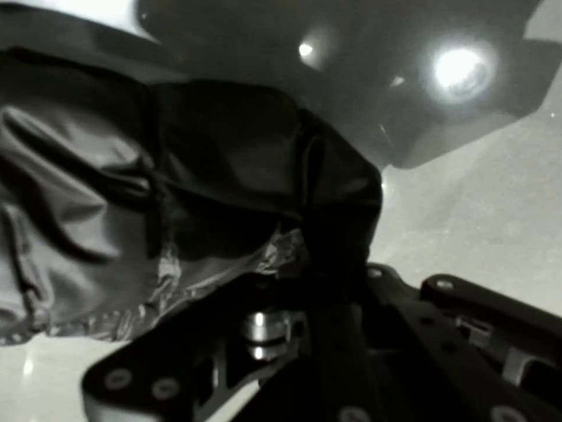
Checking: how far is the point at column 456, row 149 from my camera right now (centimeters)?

Somewhere near 19.5 centimeters.

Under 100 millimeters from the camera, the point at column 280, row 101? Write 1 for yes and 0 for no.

0

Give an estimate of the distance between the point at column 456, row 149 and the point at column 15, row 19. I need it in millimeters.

About 177 millimeters, straight-line.

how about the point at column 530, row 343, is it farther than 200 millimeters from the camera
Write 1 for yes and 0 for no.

0

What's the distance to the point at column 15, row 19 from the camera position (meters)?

0.132 meters from the camera.

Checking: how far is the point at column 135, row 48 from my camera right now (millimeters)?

Approximately 142 millimeters.

